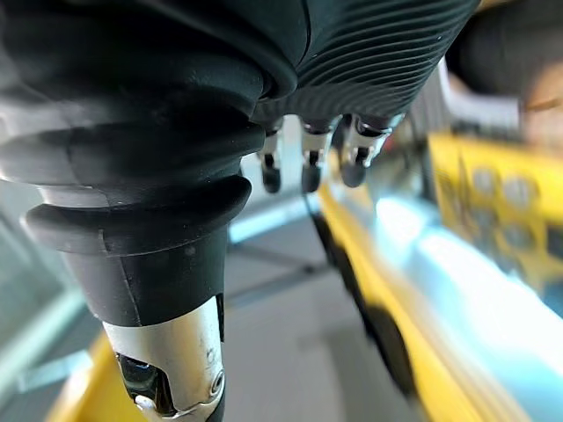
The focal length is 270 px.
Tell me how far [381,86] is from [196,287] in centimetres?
9.3

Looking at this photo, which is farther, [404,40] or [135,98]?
[404,40]

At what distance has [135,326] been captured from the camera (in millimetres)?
71

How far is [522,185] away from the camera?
26.63 inches

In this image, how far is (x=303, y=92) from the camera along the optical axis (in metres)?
0.094

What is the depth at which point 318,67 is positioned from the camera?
3.27 inches

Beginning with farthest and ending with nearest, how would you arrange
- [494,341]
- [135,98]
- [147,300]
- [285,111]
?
[494,341] → [285,111] → [147,300] → [135,98]

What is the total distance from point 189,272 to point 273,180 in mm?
130

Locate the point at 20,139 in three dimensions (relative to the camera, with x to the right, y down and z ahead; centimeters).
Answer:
(-4.6, -1.5, 4.8)

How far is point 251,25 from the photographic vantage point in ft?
0.165

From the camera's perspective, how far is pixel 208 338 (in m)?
0.083

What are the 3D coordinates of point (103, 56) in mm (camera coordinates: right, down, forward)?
(-26, -25, 40)

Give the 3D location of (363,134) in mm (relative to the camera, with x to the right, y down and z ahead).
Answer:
(51, -49, 152)

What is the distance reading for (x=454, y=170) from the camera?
2.831ft

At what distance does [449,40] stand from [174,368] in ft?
0.406

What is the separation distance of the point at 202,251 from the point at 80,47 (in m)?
0.047

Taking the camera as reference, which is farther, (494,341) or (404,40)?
(494,341)

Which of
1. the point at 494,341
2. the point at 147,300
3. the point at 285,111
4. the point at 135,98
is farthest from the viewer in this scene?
the point at 494,341

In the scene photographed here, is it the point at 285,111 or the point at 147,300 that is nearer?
the point at 147,300

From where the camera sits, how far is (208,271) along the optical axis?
2.94 inches

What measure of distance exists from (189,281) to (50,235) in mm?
32

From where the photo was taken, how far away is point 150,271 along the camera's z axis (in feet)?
0.212
